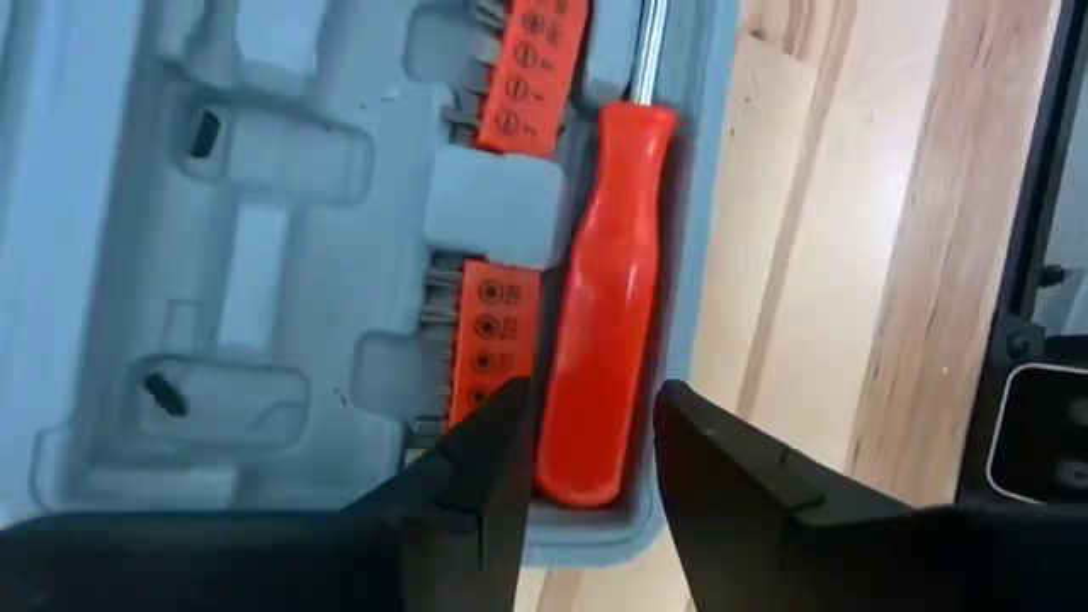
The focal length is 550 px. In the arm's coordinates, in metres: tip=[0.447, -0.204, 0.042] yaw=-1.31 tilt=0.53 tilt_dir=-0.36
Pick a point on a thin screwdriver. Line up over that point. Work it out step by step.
Thin screwdriver: at (609, 289)
Going straight down, the gripper lands at: (593, 405)
Offset right in the picture ≈ 0.003 m
Offset up in the picture ≈ 0.023 m
Picture right, in the arm's axes = (cos(yaw), sin(yaw)) = (cos(-1.31), sin(-1.31)) = (0.258, -0.966)
Picture up, in the arm's axes = (-sin(yaw), cos(yaw)) = (0.966, 0.258)
Move = offset right · picture right + offset up · picture up = 0.003 · (0.258, -0.966) + 0.023 · (0.966, 0.258) = (0.023, 0.003) m
New position = tip + move = (0.447, -0.204) + (0.023, 0.003) = (0.470, -0.201) m
Length of the move = √(0.023² + 0.003²) = 0.023 m
Already lined up (within 0.02 m)? 0.023 ≥ 0.02, so no
